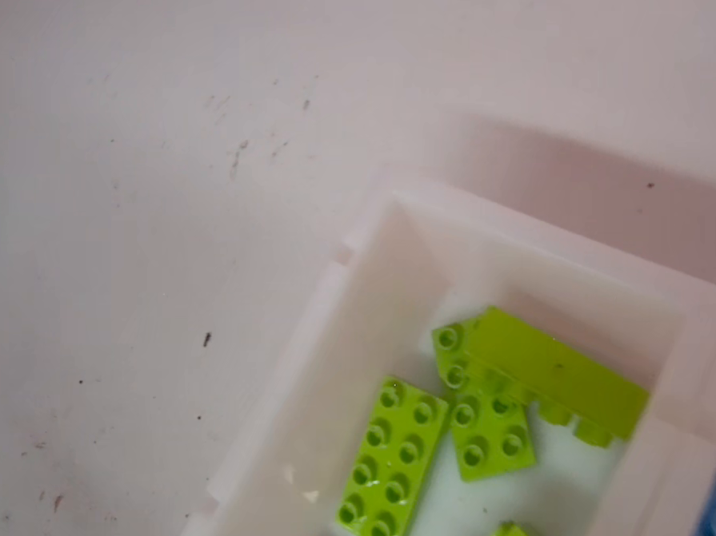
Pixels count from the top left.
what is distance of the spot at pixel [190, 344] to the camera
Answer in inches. 12.0 in
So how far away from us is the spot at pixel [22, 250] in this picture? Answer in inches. 15.3 in
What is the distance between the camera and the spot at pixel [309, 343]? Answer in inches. 7.2 in
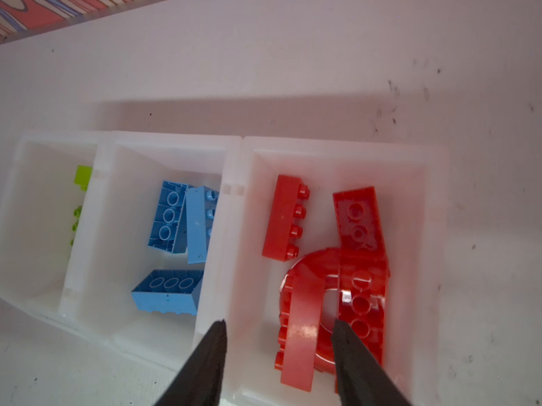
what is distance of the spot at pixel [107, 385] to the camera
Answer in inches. 10.1 in
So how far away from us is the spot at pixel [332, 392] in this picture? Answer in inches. 6.6 in
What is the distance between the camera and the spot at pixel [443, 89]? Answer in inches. 7.8 in
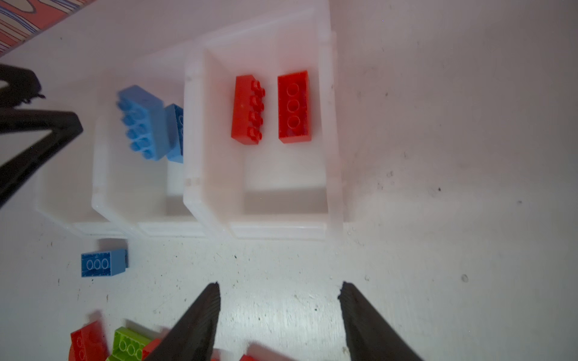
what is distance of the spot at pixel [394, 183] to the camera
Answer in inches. 7.7 in
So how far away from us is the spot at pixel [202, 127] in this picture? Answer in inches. 6.9 in
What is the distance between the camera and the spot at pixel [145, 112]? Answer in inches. 7.4 in
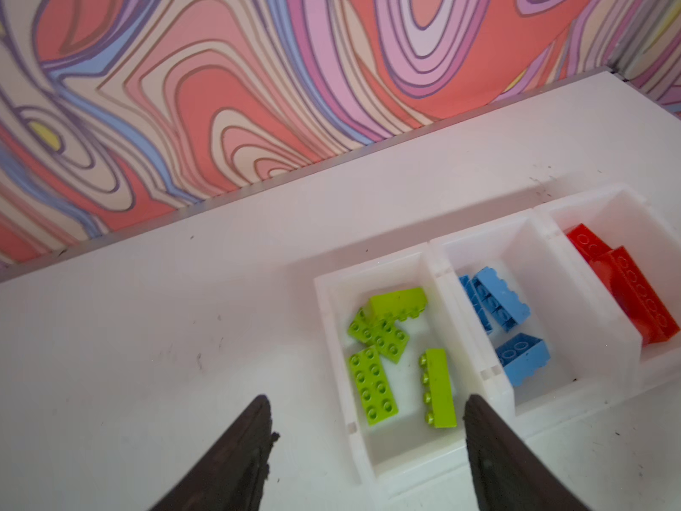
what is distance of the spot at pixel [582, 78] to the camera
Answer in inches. 20.2 in
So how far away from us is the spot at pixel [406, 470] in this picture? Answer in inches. 9.0 in
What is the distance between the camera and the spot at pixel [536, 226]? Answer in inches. 10.9 in
